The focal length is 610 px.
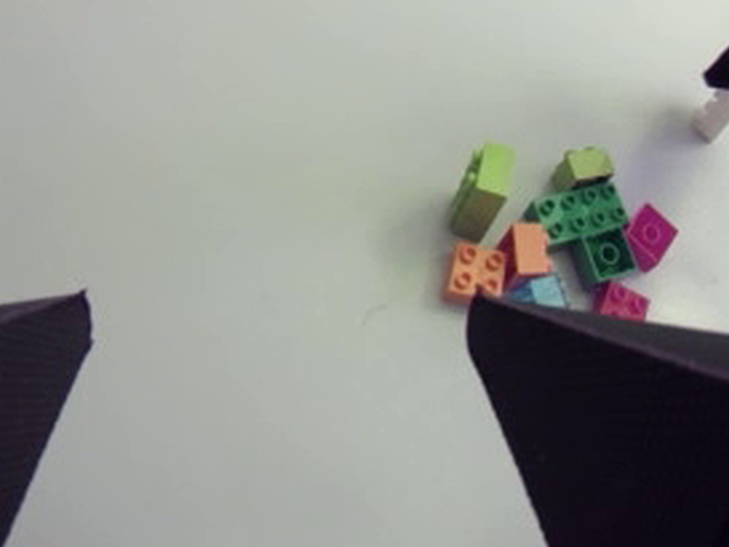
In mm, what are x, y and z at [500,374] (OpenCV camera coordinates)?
(26, 20, 111)

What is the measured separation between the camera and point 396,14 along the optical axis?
1.427ft

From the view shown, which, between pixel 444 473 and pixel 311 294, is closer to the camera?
pixel 444 473

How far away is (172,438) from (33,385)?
251 millimetres

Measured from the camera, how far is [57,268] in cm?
34.8

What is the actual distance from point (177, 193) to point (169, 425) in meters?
0.147

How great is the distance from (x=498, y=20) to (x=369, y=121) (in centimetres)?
14.7

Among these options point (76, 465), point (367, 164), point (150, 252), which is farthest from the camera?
point (367, 164)

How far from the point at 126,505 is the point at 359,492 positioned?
0.420 feet

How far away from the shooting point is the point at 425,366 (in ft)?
1.145

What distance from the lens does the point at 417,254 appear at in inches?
14.61

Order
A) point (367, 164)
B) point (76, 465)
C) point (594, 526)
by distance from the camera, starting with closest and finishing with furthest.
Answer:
point (594, 526) → point (76, 465) → point (367, 164)

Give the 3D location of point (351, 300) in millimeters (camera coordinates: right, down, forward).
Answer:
(-8, 16, 358)

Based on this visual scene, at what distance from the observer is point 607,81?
0.430m

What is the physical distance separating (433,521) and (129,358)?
197 mm

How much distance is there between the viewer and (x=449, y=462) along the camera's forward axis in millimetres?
332

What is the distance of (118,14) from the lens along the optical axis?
41.7 cm

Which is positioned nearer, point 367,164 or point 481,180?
point 481,180

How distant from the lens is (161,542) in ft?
0.992

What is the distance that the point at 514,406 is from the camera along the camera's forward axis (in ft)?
0.349

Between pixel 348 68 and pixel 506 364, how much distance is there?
347mm

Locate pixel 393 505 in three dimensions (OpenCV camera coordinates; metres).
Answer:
(0.019, 0.130, 0.322)

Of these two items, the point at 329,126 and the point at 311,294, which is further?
the point at 329,126
